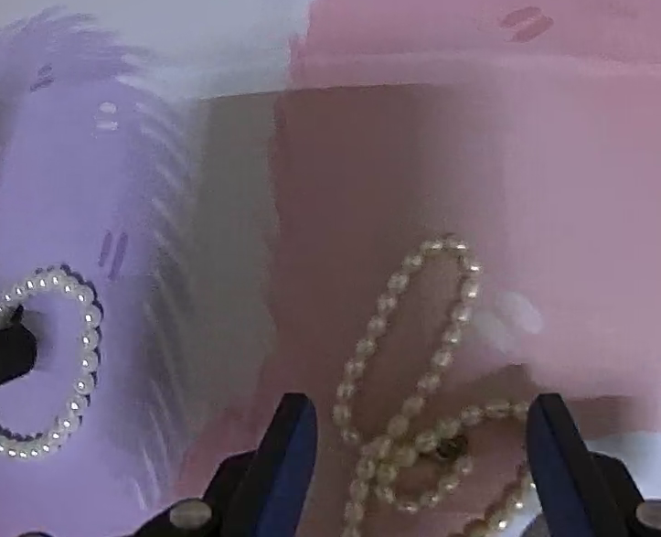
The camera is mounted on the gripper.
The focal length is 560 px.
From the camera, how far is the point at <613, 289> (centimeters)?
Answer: 12.7 cm from the camera.
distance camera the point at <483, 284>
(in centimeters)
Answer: I'd say 13.9 cm.
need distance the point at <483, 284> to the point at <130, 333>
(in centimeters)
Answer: They're about 11.1 cm apart.
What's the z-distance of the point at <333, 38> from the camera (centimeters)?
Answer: Around 17.3 cm.
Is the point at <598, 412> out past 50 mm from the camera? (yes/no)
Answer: yes
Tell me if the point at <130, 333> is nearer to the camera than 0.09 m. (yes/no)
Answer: no
